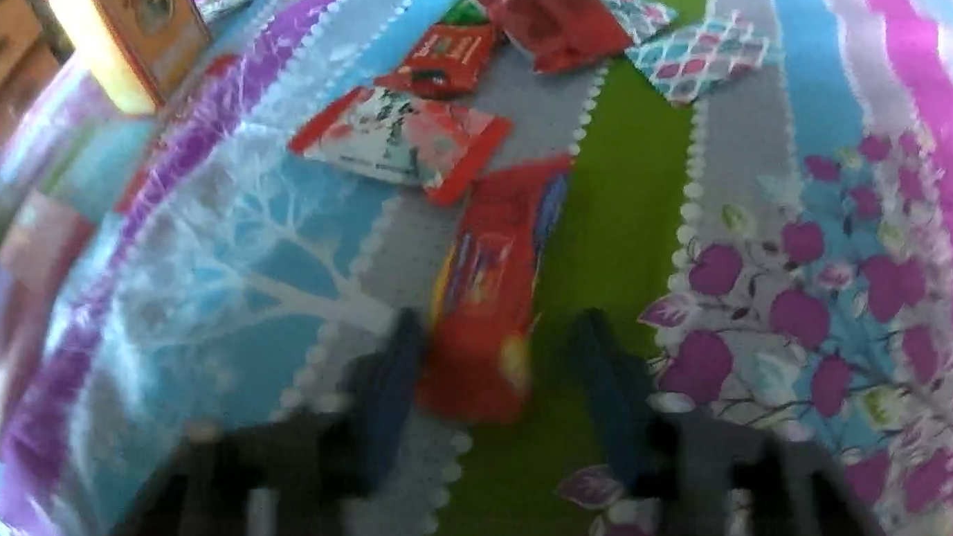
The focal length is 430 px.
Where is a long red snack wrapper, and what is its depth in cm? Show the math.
Position in the image: (493, 285)
Opposite edges: (444, 276), (533, 292)
Apparent size = √((533 - 444)² + (292 - 276)²) = 90 px
Actual size ≈ 2.5 cm
Distance from the camera = focal length × actual size / apparent size = 430 × 2.5 / 90 = 11.9 cm
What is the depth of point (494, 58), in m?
0.201
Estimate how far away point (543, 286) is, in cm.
13.4
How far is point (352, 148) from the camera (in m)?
0.162
